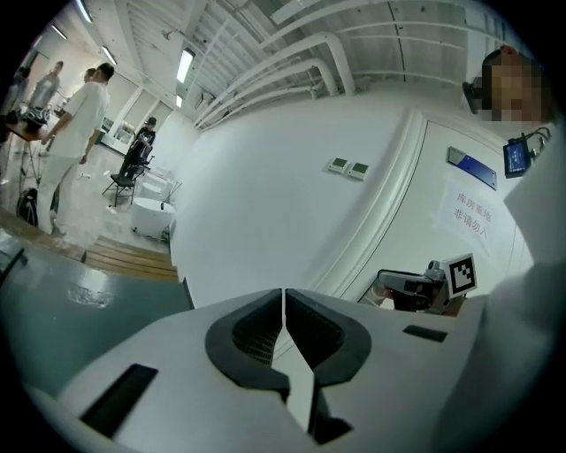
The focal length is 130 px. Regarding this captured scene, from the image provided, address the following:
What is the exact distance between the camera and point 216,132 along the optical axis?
2.641 meters

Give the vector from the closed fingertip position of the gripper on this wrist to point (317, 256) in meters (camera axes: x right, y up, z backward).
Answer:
(0.137, -0.080, -0.429)

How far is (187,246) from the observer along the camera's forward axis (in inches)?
51.25

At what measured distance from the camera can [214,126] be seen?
3.196m

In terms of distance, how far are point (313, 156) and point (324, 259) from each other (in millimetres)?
591

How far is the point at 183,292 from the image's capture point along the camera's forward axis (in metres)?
1.039

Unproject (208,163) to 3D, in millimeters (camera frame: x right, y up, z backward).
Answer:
(-1193, 984, -1888)

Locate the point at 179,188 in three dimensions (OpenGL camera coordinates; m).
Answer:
(-2.385, 0.843, -2.619)

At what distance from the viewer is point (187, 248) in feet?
4.238

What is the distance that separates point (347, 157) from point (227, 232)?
35.59 inches

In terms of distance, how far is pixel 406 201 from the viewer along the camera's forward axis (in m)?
0.414

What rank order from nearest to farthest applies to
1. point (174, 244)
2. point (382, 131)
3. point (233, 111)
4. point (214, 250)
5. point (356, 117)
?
point (382, 131), point (356, 117), point (214, 250), point (174, 244), point (233, 111)

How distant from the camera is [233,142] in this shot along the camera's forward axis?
5.130 feet

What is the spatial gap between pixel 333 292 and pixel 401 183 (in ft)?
1.699

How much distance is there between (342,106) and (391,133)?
0.481 meters

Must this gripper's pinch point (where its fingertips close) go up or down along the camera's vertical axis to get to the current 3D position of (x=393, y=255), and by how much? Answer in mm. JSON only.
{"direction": "down", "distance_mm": 59}

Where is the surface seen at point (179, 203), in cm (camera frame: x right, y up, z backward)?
(-198.5, 40.6, -218.6)

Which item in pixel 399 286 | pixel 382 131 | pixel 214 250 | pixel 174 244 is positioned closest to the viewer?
pixel 399 286

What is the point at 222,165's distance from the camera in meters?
1.488

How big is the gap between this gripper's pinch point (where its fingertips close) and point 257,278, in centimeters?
61.6

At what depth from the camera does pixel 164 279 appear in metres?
1.061

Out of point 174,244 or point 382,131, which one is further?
point 174,244

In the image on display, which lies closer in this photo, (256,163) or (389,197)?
(389,197)

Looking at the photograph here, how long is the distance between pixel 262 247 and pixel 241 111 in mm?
2802

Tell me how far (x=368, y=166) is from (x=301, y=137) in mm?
553

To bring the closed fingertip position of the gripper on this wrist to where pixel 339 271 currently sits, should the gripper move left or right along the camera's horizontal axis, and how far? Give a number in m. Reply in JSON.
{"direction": "right", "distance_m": 0.206}

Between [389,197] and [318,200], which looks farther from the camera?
[318,200]
